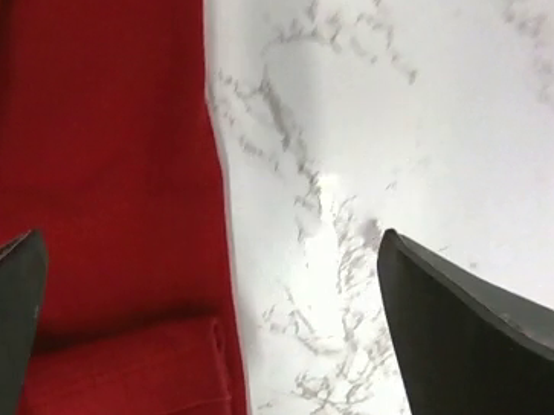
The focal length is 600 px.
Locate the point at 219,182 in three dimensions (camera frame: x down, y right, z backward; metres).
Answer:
(-0.009, -0.022, -0.219)

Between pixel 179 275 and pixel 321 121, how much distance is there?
7.8 cm

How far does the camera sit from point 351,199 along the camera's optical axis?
9.14 inches

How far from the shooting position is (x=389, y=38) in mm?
221

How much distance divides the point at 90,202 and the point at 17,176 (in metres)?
0.028

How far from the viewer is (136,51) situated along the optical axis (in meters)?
0.205

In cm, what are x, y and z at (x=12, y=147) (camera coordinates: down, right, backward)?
(-2.2, -9.5, -20.6)

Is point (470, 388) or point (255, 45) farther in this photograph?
point (255, 45)

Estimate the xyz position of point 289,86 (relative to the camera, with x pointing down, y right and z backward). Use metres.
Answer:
(-0.045, 0.004, -0.221)

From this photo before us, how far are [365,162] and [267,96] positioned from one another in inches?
1.76

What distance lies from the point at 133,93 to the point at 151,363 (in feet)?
0.317

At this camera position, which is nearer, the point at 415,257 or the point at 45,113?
the point at 415,257

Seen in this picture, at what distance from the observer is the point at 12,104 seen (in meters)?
0.203

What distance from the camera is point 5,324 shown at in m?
0.118

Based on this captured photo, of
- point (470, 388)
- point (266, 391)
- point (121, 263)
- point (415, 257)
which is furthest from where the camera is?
point (266, 391)

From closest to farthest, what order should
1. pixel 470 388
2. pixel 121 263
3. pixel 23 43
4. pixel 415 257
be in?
pixel 470 388
pixel 415 257
pixel 23 43
pixel 121 263

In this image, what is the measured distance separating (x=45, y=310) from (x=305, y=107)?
0.124 meters

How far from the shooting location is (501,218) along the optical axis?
24.0 cm

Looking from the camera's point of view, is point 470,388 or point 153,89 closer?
point 470,388

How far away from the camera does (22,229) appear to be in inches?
8.37

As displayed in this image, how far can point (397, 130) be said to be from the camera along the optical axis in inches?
9.00

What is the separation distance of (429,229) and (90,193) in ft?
0.425

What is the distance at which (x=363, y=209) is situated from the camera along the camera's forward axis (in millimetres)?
234
